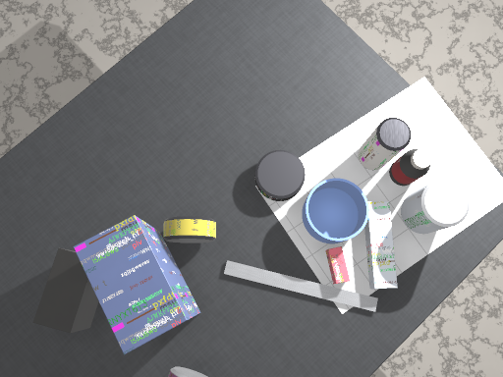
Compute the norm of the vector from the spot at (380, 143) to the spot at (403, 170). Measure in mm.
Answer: 86
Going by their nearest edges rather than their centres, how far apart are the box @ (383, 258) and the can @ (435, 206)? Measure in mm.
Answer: 26
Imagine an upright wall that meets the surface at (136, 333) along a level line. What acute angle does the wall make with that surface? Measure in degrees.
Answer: 90
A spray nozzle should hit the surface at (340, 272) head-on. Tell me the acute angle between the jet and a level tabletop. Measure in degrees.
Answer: 89
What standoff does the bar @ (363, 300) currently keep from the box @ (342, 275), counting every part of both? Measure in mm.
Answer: 5
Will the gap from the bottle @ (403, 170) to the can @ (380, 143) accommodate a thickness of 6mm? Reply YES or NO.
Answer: YES
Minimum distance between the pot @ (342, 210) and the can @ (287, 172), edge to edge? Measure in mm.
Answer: 17
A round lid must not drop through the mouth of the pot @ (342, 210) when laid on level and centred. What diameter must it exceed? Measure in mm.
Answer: 94
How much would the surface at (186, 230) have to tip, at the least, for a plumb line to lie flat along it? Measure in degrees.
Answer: 88
